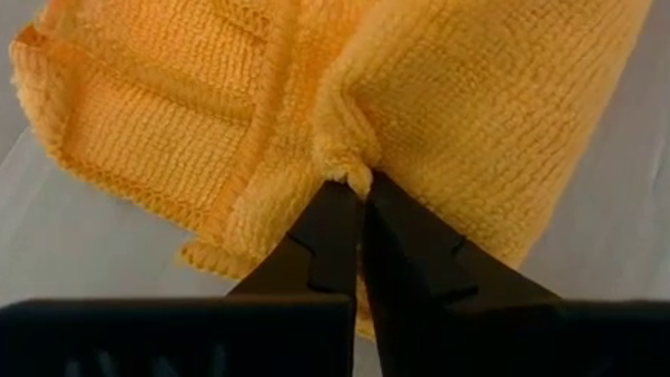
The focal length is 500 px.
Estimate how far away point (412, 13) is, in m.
0.10
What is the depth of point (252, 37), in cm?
12.7
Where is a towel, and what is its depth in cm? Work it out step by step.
Position in the image: (348, 5)
Opposite edges: (11, 57), (627, 57)
Size in the image = 627 - 11 = 616 px
Actual size ~ 14.3 cm
Depth = focal length * actual size / size in the image = 500 * 14.3 / 616 = 11.6 cm
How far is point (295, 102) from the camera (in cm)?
12.2
